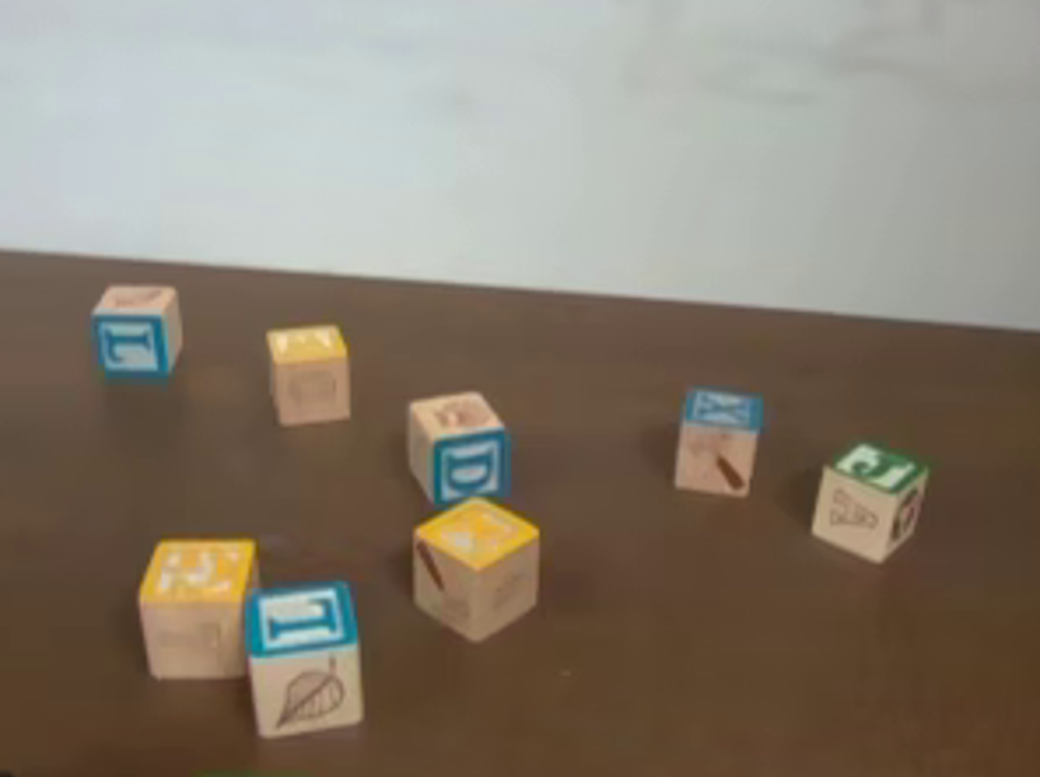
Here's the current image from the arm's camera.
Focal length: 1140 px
Input: check: width of the picture cube seen at <201, 572> < 4.6 centimetres? Yes or no?
Output: yes
Input: distance camera the picture cube seen at <201, 572>
Output: 34.4 centimetres
